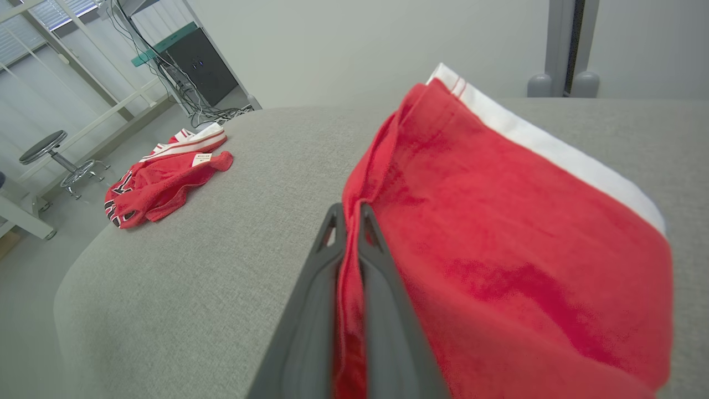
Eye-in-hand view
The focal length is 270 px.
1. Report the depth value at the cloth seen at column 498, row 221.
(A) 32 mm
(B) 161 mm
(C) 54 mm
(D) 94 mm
(B) 161 mm
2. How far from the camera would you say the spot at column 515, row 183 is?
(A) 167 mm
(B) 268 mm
(A) 167 mm
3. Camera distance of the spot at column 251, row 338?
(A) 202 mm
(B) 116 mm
(A) 202 mm
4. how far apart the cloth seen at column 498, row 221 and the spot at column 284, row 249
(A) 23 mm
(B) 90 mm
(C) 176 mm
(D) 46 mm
(C) 176 mm
